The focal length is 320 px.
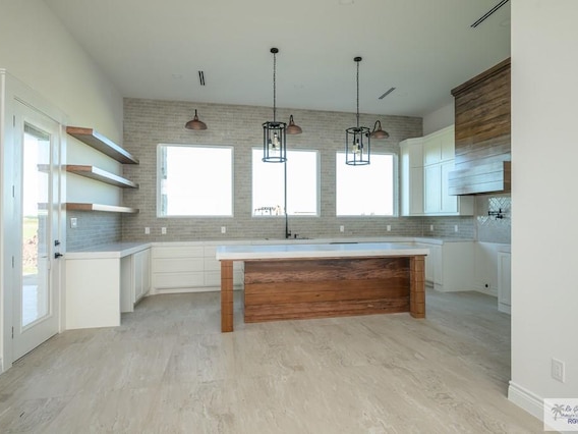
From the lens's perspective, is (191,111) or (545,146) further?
(191,111)

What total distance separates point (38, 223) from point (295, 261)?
8.62 feet

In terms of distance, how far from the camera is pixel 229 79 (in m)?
4.82

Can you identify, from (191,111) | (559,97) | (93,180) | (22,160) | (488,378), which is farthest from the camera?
(191,111)

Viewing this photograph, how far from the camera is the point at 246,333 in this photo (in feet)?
11.3

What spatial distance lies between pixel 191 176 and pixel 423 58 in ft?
13.5

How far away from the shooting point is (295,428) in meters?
1.85

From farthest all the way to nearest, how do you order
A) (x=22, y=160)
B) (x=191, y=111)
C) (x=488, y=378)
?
1. (x=191, y=111)
2. (x=22, y=160)
3. (x=488, y=378)

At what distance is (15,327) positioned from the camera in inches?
108

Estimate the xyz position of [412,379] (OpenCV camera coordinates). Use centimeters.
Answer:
(93, 122, 240)

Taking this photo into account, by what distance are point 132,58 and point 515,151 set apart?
440 centimetres

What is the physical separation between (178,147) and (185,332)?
11.5 ft

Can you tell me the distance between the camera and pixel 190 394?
2.23 m

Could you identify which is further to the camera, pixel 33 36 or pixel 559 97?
pixel 33 36

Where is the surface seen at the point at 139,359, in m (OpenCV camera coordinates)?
(-1.30, 1.24, 2.83)

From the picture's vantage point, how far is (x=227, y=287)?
3.54 meters

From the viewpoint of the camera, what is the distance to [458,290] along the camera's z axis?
17.3ft

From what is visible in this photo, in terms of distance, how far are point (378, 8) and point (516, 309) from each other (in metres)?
2.96

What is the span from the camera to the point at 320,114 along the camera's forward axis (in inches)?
244

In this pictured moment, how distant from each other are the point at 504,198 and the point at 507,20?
243 centimetres

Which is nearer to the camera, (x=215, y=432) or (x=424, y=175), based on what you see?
(x=215, y=432)

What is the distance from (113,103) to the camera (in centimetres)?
507

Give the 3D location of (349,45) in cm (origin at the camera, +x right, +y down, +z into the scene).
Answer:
(73, -207, 387)
